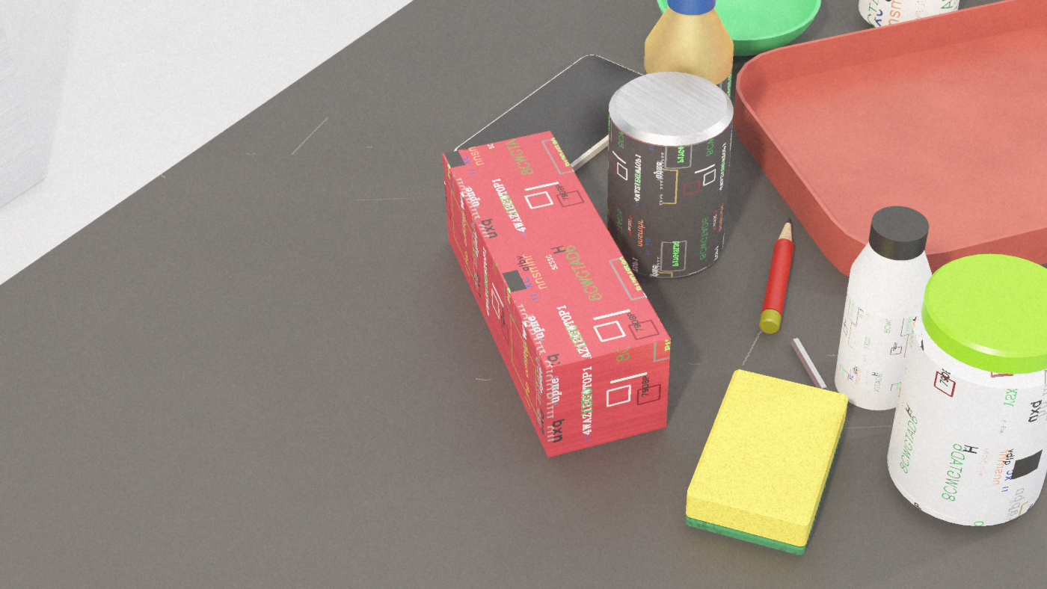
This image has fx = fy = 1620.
[request] What's the spatial distance between the sponge at (766,462) and the can at (668,173)? A rough figure will do. Spell it out.
[reply] nineteen centimetres
[request] Which is nearest the camera out of the jar at (974,393) and the marker at (777,282)?
[reply] the jar
[request] Planning a pinch grasp: is the sponge at (766,462) narrower than the 3 centimetres finger gap?
[reply] no
[request] What's the actual width across the can at (668,173)? A rough figure will do. Spell it out.
[reply] seven centimetres
